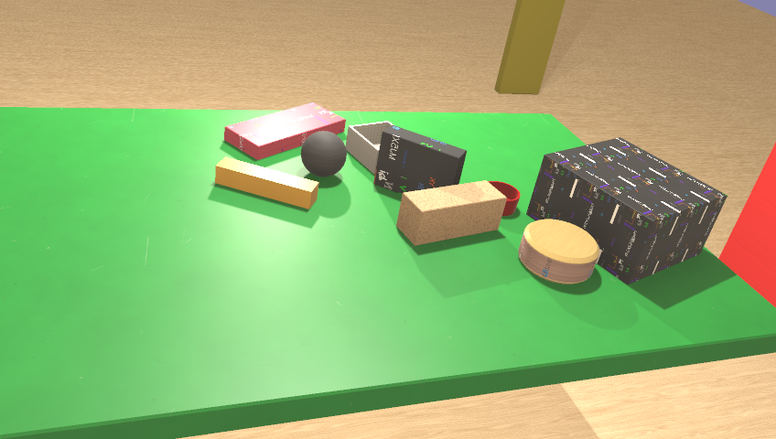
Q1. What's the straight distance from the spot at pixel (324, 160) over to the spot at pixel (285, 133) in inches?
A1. 4.1

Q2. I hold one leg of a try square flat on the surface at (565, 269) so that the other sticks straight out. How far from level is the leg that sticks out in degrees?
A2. 0

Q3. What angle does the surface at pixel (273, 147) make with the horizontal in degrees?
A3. 89

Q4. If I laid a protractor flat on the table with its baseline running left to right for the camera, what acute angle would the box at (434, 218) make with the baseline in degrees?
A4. 30

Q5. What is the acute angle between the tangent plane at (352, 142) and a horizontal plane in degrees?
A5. 90

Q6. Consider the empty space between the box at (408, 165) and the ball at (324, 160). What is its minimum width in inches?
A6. 1.5

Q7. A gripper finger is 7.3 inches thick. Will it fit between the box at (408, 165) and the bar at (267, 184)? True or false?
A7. false

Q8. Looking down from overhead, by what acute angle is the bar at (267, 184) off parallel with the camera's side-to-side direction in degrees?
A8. 15

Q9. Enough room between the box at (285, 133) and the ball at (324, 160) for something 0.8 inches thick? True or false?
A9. true

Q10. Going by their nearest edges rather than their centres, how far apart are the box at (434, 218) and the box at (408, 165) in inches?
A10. 0.4

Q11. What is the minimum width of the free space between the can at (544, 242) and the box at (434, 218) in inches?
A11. 1.5

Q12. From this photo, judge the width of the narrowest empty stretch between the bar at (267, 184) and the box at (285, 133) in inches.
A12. 2.1

